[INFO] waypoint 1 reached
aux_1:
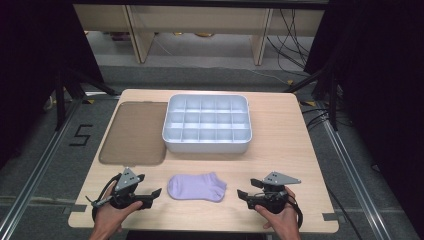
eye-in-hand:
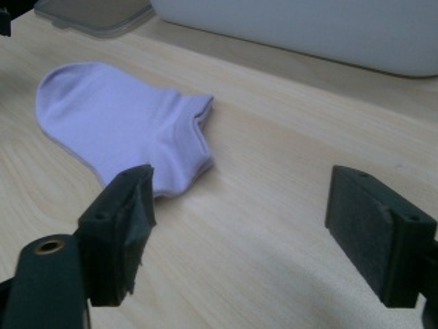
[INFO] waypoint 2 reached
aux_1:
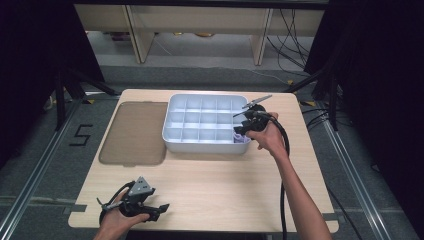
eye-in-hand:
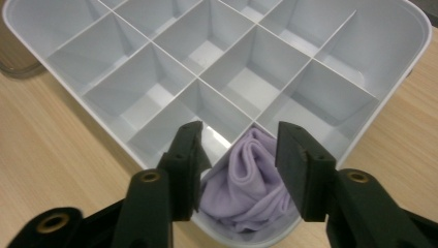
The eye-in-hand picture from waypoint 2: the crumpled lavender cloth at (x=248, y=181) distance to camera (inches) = 5.9
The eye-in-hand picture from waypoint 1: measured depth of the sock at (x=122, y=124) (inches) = 8.9
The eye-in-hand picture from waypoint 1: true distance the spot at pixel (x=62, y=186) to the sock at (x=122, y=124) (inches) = 2.4
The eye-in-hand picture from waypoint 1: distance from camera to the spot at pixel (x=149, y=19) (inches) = 13.5
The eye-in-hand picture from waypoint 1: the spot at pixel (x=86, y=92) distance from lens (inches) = 10.1
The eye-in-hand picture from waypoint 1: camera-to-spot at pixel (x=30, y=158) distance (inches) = 9.0
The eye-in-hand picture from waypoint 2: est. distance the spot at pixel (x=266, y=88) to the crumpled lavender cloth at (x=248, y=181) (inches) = 5.1
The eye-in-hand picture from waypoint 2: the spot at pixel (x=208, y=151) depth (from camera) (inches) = 8.8
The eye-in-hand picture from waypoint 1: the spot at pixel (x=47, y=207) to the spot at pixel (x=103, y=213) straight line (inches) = 5.9
